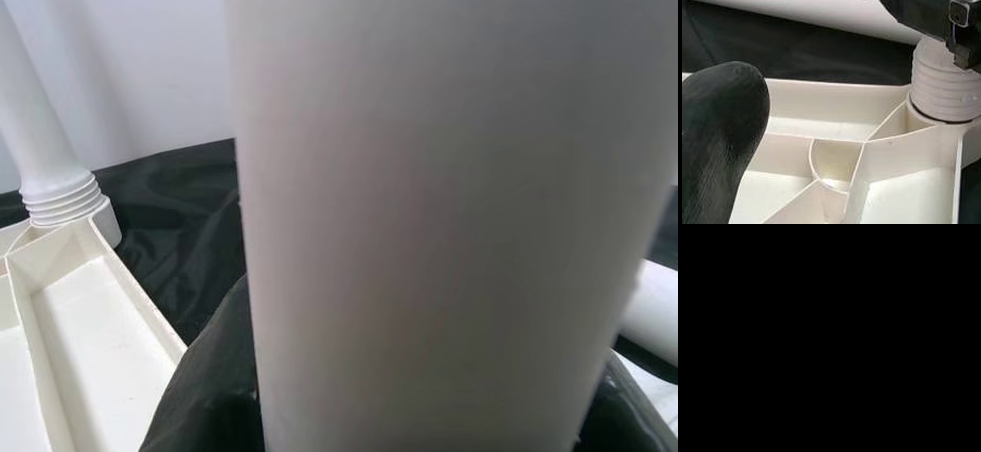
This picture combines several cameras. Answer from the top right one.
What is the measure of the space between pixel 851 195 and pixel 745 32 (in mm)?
255

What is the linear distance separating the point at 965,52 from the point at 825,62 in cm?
18.3

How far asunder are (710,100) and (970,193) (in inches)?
8.61

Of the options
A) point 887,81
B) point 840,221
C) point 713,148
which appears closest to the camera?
point 713,148

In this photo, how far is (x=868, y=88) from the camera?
30.2 centimetres

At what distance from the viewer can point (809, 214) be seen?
0.250m

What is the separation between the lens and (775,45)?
0.424 m

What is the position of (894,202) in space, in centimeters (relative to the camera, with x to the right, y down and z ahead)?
(3.6, 5.2, 25.6)

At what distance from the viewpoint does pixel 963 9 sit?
0.203 m

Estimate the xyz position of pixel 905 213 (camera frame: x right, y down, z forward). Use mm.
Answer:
(41, 56, 249)

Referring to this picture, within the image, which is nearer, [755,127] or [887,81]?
[755,127]

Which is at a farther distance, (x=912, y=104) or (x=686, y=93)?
(x=912, y=104)

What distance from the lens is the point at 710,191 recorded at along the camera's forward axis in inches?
2.81

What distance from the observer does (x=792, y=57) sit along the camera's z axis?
40.4cm

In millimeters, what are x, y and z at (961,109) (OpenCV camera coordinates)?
(80, -1, 267)

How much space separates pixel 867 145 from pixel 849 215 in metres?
0.042

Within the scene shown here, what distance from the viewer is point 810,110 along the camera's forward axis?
1.053 feet

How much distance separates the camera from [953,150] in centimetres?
26.8

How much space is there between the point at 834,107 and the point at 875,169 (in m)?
0.066

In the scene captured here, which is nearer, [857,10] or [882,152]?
[882,152]

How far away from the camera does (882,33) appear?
389 millimetres

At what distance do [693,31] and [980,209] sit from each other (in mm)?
336

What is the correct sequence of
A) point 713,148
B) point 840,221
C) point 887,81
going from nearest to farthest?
point 713,148
point 840,221
point 887,81
